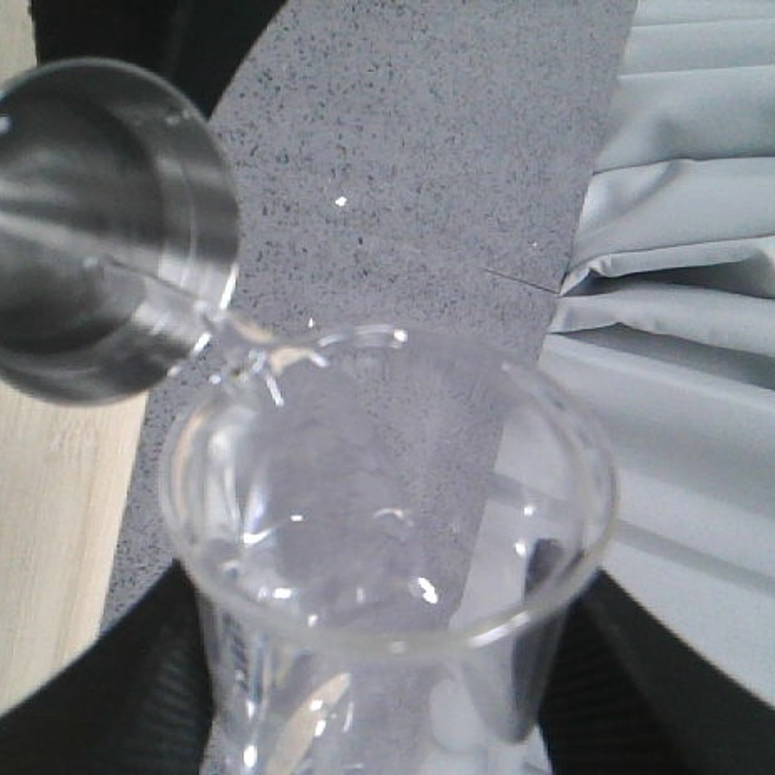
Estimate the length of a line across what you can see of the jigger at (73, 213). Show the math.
Physical span: about 4.7 cm
Opposite edges: (1, 87), (165, 374)
Span in the image = sqrt((165 - 1)^2 + (374 - 87)^2) = 331 px
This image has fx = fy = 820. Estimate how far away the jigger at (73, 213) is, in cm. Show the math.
Distance from the camera = focal length * physical span / span in the image = 820 * 4.7 / 331 = 11.6 cm
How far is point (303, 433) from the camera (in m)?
0.108
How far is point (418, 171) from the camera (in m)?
0.414
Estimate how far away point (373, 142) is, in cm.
38.4
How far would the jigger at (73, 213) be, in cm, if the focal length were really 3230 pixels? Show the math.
Distance from the camera = focal length * physical span / span in the image = 3230 * 4.7 / 331 = 45.9 cm
